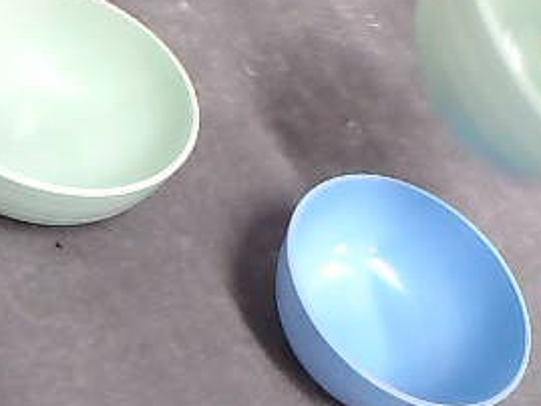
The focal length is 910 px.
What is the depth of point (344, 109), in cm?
60.4
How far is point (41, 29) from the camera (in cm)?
46.3
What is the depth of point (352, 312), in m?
0.486
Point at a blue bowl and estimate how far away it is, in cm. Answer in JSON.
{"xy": [399, 302], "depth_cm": 50.2}
